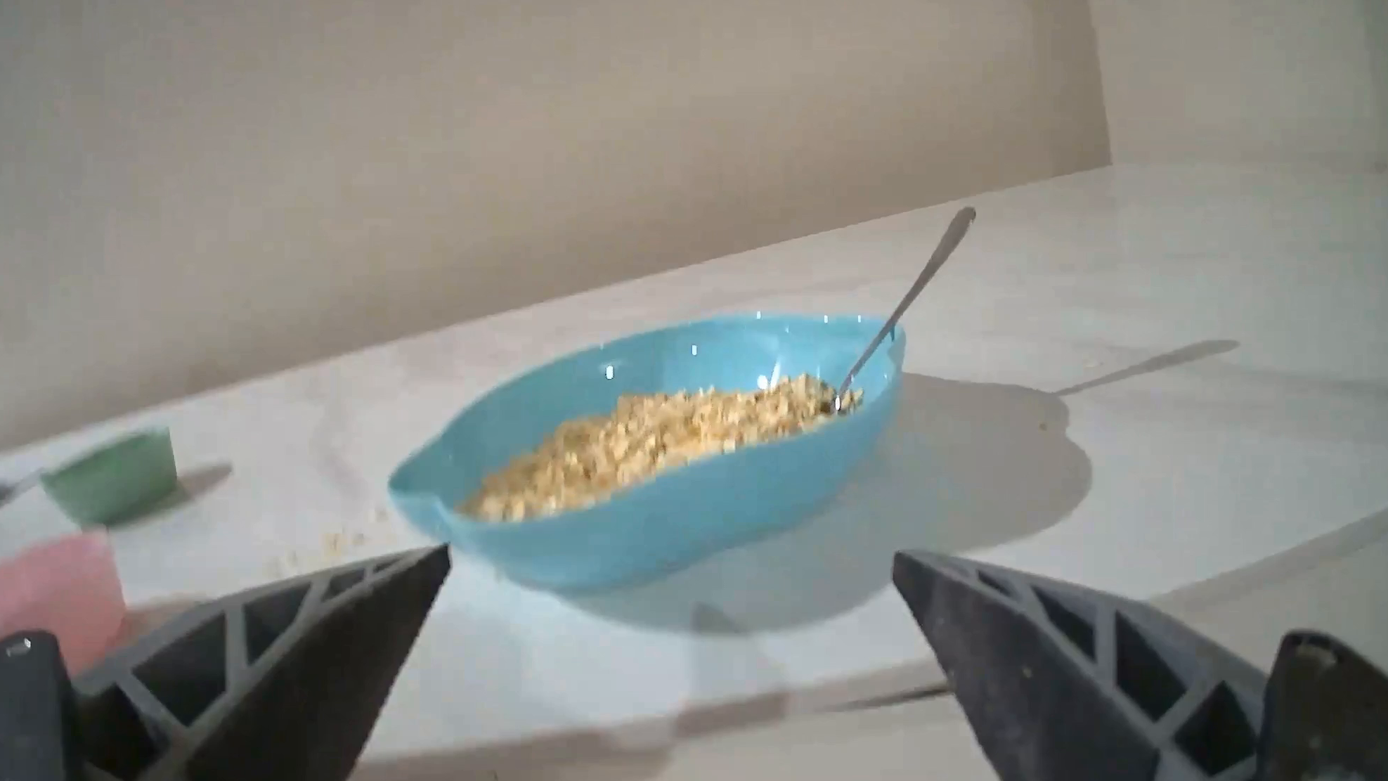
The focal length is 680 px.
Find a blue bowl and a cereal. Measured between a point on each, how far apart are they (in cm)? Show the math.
Blue bowl: at (711, 504), depth: about 24.4 cm
Cereal: at (592, 455), depth: about 34.8 cm
Difference across the image: about 5.6 cm
Depth difference = 34.8 - 24.4 = 10.4 cm
Straight-line distance = sqrt(difference across the image^2 + depth difference^2) = sqrt(5.6^2 + 10.4^2) = 11.8 cm
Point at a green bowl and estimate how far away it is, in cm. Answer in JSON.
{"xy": [117, 480], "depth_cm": 51.1}
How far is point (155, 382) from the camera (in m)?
1.143
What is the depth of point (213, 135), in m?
1.025
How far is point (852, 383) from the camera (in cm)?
32.9
